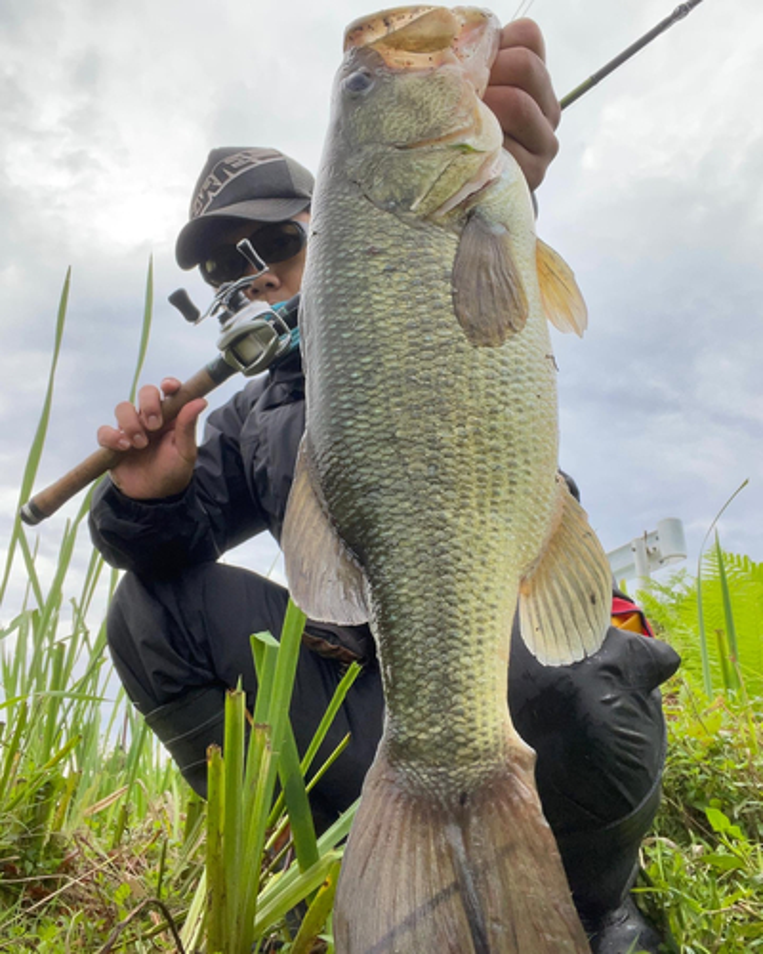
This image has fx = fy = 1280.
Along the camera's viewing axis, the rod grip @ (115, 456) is 1.26 meters out.
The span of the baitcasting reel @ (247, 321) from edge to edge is 0.09 meters.
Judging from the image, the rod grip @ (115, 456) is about 0.25 meters long.
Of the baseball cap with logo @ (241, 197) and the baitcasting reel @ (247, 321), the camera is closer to the baitcasting reel.
